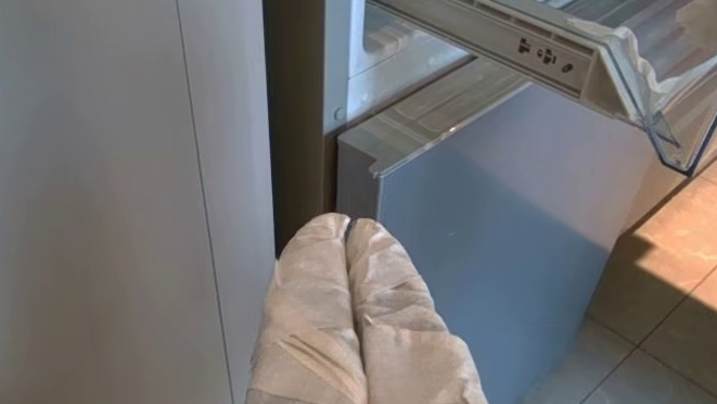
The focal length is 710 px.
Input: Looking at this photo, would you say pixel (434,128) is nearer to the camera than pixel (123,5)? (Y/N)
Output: N
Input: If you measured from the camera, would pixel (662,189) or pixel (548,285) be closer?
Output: Pixel (548,285)
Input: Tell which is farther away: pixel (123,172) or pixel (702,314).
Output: Pixel (702,314)
